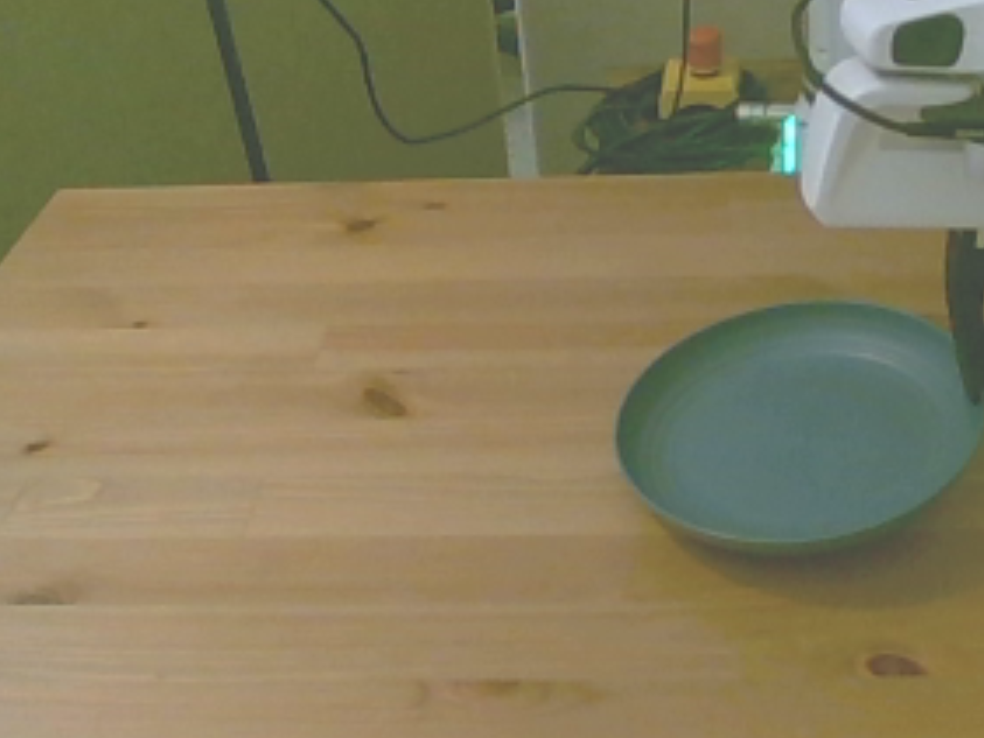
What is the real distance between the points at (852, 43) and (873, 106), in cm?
2.9
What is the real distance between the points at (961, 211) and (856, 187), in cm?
5.2
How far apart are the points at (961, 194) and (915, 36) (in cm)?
8.6
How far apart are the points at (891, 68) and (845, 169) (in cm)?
5.4
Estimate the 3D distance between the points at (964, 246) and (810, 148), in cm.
9.0
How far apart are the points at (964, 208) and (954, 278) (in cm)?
5.1
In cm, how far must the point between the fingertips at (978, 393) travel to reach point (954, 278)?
6.6
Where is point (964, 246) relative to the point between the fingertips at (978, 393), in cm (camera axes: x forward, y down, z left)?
-4.7, -7.4, 1.7
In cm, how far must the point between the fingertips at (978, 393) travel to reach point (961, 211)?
11.2
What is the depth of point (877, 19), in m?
0.601
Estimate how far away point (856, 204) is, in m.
0.630
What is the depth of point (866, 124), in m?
0.612
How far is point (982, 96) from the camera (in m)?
0.614
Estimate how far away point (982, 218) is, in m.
0.638
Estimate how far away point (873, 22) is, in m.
0.598
